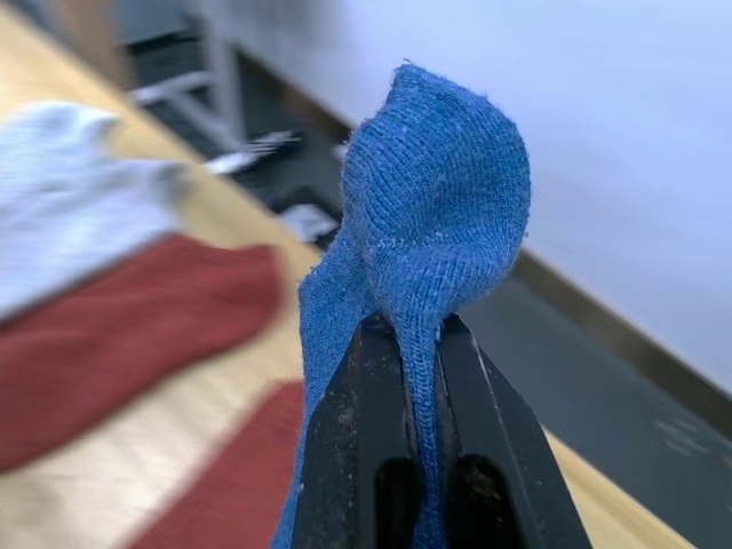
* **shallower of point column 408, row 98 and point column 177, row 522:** Point column 408, row 98
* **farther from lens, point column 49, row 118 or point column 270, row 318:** Point column 49, row 118
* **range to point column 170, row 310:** 262 mm
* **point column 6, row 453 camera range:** 206 mm
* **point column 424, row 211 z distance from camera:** 90 mm
